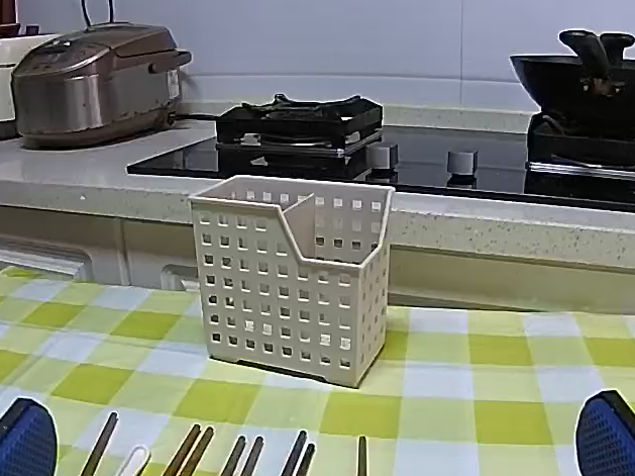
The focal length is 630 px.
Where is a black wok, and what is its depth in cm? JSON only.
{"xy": [592, 88], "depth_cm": 71.1}
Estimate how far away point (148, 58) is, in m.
1.119
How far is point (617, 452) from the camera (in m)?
0.094
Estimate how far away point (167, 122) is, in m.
1.213
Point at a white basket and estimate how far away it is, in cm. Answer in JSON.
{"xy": [289, 257], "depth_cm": 47.6}
